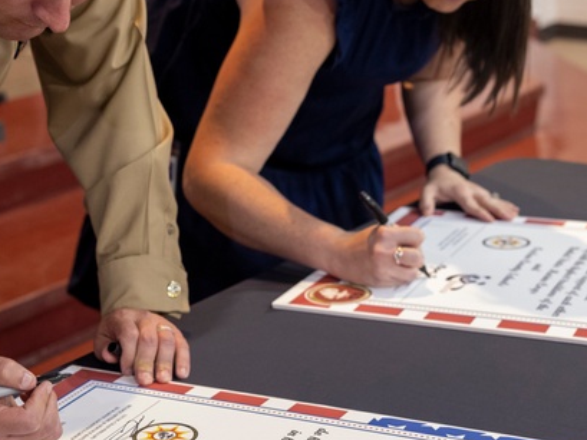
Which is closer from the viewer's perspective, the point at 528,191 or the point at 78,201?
the point at 528,191

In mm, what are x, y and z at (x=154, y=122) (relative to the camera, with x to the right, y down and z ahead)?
(-154, -108, 1507)

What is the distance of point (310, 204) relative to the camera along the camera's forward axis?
76.1 inches

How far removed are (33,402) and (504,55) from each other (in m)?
0.96

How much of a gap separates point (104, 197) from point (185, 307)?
0.53 feet

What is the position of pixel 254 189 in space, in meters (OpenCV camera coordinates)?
(-0.05, -0.04, 1.61)

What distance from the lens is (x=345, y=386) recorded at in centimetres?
125

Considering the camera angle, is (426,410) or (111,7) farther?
(111,7)

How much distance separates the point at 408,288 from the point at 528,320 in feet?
0.53

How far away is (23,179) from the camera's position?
3.50m

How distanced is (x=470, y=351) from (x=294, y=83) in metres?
0.45

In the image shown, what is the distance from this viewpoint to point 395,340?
136 cm

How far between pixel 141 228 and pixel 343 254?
24 centimetres

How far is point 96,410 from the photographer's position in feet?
3.96

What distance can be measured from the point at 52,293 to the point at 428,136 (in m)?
1.21

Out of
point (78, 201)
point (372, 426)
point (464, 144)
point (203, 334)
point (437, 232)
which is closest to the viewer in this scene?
point (372, 426)

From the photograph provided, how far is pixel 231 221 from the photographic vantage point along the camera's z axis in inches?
64.0

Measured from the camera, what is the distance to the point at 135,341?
1.30 meters

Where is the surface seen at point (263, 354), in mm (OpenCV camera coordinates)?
(-30, 133, 1338)

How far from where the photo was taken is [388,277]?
151 cm

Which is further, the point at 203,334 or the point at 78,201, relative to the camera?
the point at 78,201

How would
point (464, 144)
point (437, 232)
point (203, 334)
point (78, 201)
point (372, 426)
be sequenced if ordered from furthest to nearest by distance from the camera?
point (464, 144)
point (78, 201)
point (437, 232)
point (203, 334)
point (372, 426)

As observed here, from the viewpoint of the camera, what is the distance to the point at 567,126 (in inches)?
187
